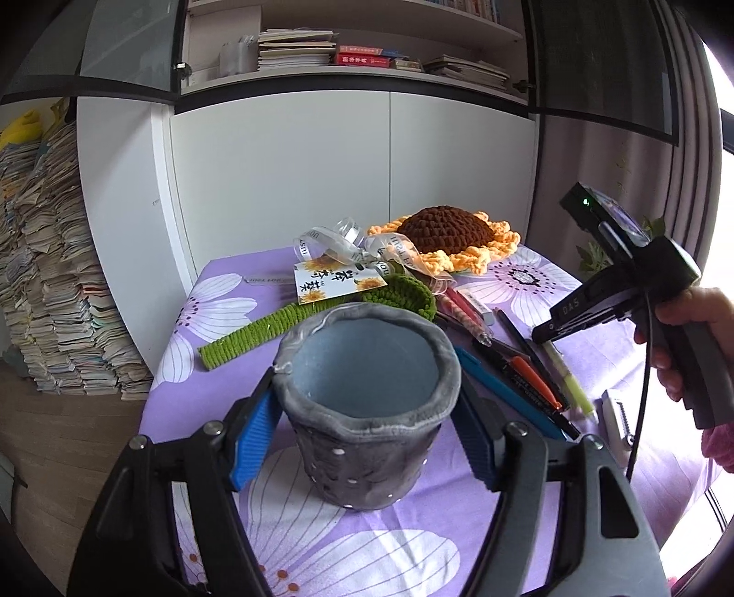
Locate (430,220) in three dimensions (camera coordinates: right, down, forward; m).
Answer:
(0.080, -0.104, 0.349)

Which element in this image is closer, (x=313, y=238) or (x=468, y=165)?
(x=313, y=238)

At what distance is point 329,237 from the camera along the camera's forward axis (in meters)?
0.323

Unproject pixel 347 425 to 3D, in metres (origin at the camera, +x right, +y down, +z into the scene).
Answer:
(-0.007, 0.038, 0.079)

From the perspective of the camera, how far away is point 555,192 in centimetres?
76.4

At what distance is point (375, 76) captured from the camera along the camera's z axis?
20.93 inches

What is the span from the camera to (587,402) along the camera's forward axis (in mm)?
168

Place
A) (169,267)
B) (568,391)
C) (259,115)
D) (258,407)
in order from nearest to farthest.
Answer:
(258,407) < (568,391) < (259,115) < (169,267)

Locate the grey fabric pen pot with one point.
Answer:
(367, 404)

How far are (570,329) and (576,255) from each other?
2.493 ft

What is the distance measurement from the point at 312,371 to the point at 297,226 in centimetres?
59.6

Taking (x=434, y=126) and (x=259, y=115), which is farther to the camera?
(x=434, y=126)

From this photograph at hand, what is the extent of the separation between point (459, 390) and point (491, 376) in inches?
5.36

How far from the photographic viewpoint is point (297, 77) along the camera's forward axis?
486 mm

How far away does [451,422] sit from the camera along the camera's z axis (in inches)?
7.39

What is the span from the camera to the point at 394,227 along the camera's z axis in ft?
1.389

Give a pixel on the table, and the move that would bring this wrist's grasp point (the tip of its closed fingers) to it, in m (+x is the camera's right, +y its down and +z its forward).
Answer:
(239,294), offset (-0.171, -0.042, 0.214)

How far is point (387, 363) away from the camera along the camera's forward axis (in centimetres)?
12.5

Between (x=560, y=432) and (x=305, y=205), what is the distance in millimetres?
653
